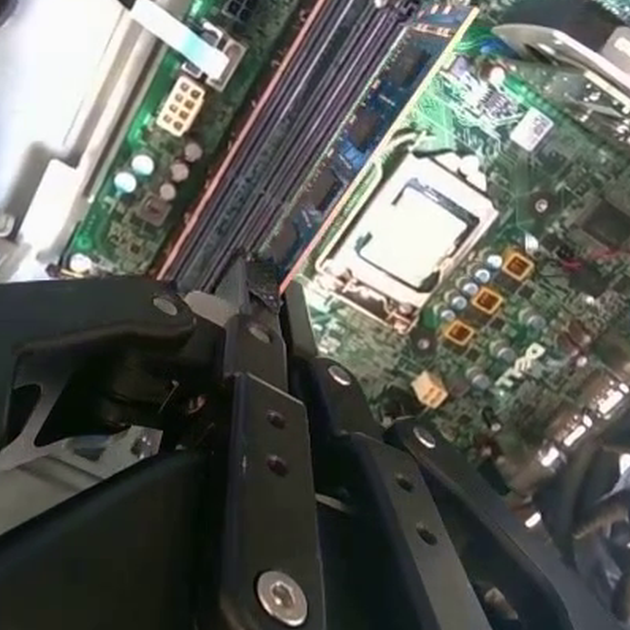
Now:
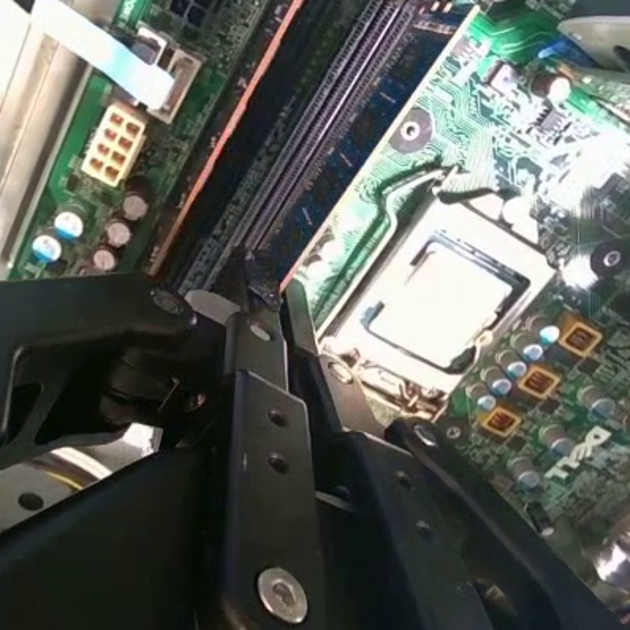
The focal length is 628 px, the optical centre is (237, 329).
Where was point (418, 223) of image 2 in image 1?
[397, 173]
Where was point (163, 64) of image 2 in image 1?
[220, 48]
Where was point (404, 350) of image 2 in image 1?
[386, 272]
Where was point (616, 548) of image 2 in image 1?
[552, 447]
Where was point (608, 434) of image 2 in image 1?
[543, 349]
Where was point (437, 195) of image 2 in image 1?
[412, 152]
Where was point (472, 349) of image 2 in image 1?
[437, 272]
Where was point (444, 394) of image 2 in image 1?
[415, 310]
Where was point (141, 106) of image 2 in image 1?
[202, 78]
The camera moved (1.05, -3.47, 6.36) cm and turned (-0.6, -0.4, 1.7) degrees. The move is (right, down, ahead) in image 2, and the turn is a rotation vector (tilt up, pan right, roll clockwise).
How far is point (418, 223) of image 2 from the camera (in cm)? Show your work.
Match in image 1: (397, 173)
Lens distortion: small
Without the rotation = (397, 173) rotated by (0.6, 0.4, -1.7) degrees = (397, 161)
Shift in y = 161 − 223 = -62 px
Pixels from centre = 161 − 329 = -168 px
Depth = (focal length × move down − pixels from centre × move ahead) / shift = (628 × (-3.47) − (-168) × 6.36) / (-62) = (-2179.16 − (-1068.48)) / (-62) = -1110.68 / (-62) = 17.9 cm
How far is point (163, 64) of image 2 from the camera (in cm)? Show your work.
Match in image 1: (220, 48)
Lens distortion: small
Without the rotation = (220, 48) rotated by (0.6, 0.4, -1.7) degrees = (216, 41)
Shift in x = 216 − 163 = 53 px
Pixels from centre = 216 − 237 = -21 px
Depth = (focal length × move right − pixels from centre × move ahead) / shift = (628 × 1.05 − (-21) × 6.36) / 53 = (659.4 − (-133.56)) / 53 = 792.96 / 53 = 15.0 cm
